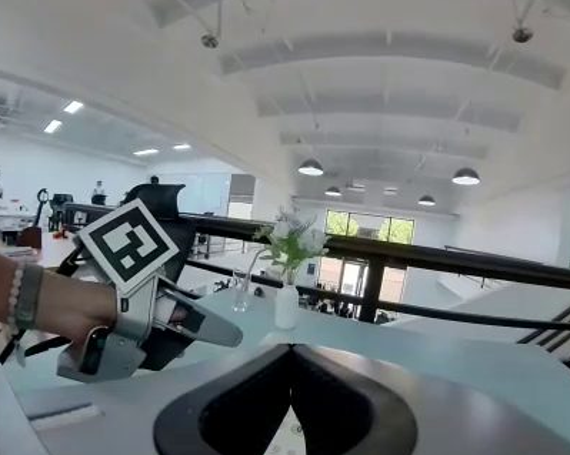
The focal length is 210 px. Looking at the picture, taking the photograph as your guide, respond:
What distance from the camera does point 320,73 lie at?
3.35 meters

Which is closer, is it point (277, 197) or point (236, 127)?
point (236, 127)

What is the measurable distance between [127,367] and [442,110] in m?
5.12

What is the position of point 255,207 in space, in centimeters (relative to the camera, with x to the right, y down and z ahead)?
(-84.0, -56.5, 600.5)

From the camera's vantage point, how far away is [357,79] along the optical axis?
10.856 ft

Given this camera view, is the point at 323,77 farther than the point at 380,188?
No

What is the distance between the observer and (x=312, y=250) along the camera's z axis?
0.55m

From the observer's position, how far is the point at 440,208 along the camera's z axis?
18.015 ft

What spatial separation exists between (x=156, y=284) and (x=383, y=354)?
0.52 m

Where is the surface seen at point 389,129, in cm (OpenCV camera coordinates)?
(230.3, -222.5, 432.7)

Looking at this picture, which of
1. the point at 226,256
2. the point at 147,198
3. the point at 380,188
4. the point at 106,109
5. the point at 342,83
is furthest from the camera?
the point at 380,188

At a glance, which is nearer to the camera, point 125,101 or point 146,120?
point 125,101

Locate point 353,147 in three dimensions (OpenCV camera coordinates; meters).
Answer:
(1.759, -2.085, 5.285)

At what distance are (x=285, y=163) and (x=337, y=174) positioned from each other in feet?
5.33

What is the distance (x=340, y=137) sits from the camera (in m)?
5.00

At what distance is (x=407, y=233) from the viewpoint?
19.153ft

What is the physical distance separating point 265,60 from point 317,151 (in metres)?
3.07

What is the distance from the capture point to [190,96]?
11.316ft

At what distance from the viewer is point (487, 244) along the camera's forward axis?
3.81 metres

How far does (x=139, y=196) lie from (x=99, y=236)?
3.005ft

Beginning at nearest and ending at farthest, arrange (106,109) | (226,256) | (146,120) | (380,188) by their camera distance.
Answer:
1. (106,109)
2. (146,120)
3. (226,256)
4. (380,188)

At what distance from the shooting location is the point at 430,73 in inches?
104.74

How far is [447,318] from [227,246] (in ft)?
14.66
